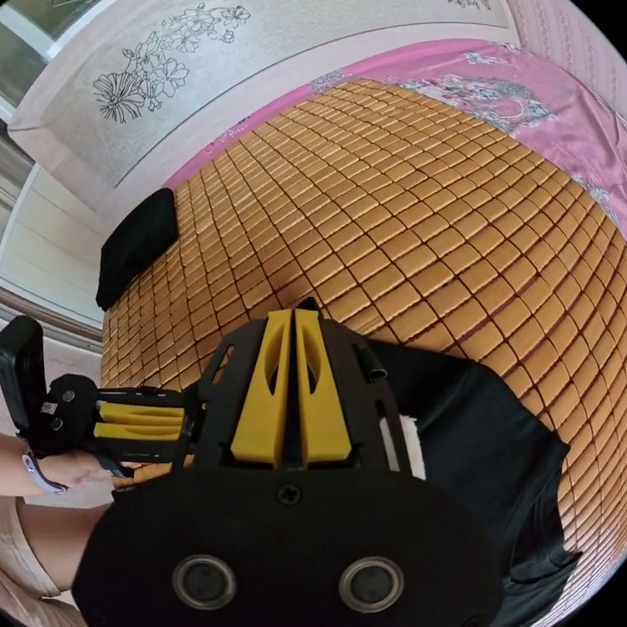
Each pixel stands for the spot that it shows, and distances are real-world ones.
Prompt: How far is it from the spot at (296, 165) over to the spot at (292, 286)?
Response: They're about 24.3 cm apart.

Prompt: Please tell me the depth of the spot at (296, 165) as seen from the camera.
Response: The spot at (296, 165) sits about 35.8 cm away.

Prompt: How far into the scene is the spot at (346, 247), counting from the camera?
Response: The spot at (346, 247) sits about 26.3 cm away.

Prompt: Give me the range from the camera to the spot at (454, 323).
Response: Its depth is about 19.6 cm.

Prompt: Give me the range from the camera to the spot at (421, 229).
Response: About 24.0 cm from the camera.

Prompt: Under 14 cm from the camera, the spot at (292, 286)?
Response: No

